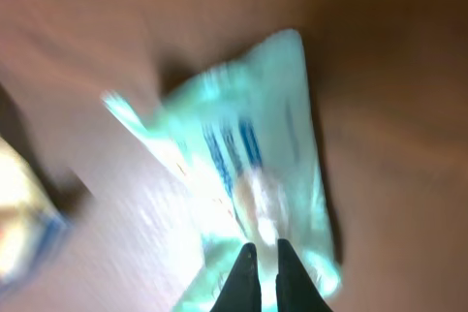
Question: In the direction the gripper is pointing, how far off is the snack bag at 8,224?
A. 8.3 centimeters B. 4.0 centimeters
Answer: B

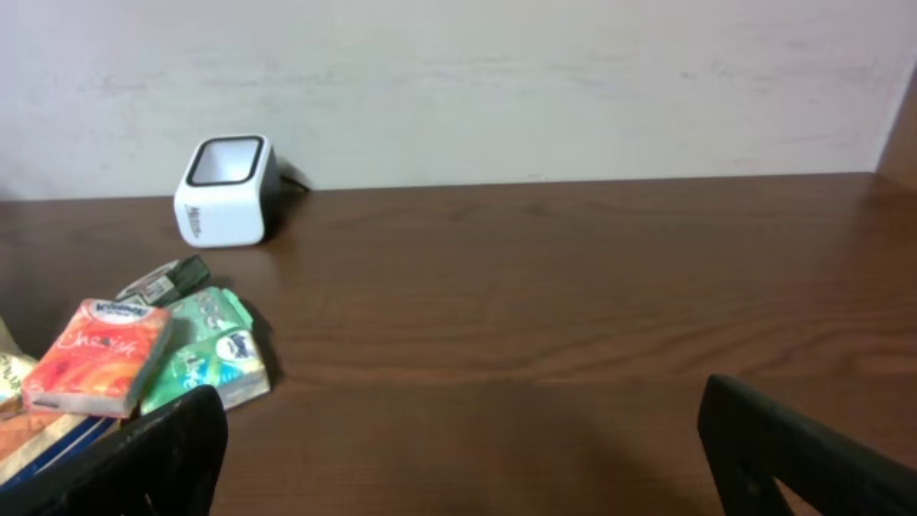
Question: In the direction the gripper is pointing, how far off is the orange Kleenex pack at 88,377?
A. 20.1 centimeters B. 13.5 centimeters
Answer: B

